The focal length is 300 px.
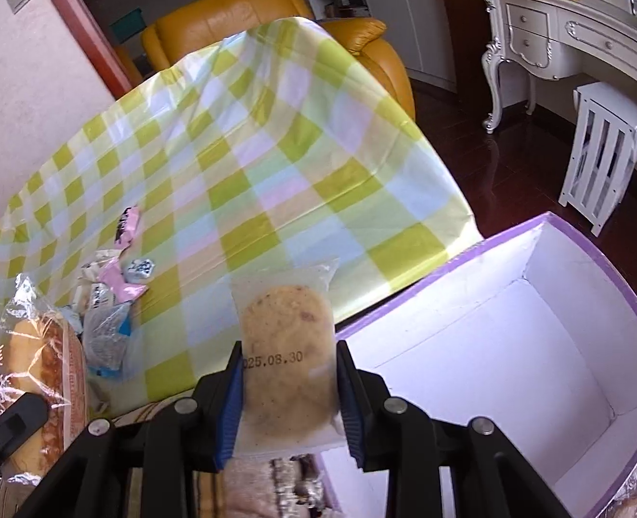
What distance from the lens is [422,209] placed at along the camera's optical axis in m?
0.251

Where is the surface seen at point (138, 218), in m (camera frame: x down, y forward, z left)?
(-0.067, 0.393, 0.274)

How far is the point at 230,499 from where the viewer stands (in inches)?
4.56

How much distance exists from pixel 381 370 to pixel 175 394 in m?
0.212

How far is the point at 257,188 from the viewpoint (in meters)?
0.340

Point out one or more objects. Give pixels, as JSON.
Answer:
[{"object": "orange armchair", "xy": [249, 5]}, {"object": "white stool", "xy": [602, 148]}, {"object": "clear packet", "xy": [286, 346]}]

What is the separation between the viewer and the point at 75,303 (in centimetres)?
29.4

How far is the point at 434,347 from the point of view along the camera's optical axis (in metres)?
0.305

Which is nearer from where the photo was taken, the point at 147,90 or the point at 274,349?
the point at 274,349

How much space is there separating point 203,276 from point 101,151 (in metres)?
0.522

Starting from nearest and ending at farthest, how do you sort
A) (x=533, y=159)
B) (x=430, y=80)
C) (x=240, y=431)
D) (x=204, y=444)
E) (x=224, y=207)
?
(x=204, y=444) < (x=240, y=431) < (x=224, y=207) < (x=533, y=159) < (x=430, y=80)

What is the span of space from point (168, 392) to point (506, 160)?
1.466m

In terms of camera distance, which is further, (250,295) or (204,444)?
(250,295)

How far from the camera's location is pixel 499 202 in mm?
994

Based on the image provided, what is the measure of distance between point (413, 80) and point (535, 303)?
212.2cm

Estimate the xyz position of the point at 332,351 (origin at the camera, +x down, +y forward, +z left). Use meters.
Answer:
(0.032, 0.101, -0.005)

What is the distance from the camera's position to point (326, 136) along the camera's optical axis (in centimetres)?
32.9

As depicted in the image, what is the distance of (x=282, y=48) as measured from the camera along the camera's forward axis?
34.1 centimetres
